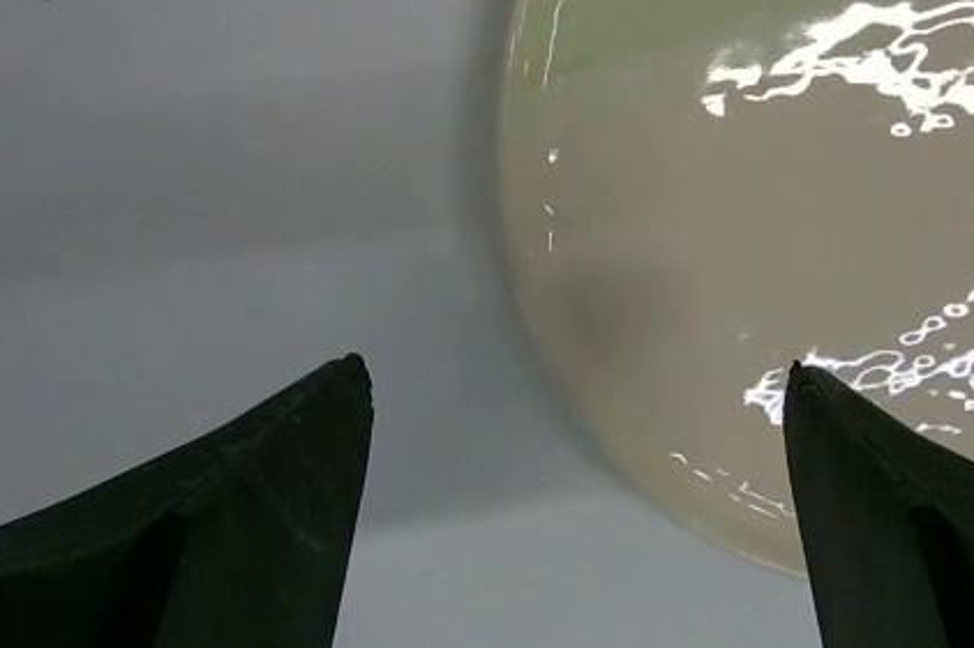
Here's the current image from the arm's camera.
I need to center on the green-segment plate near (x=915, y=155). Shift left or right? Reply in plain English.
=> To bring the tool in line with the green-segment plate near (x=915, y=155), nudge it right.
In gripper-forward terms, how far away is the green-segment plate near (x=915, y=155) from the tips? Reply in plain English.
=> Depth-wise, along the approach, the green-segment plate near (x=915, y=155) lies in front of the fingers by 60 millimeters.
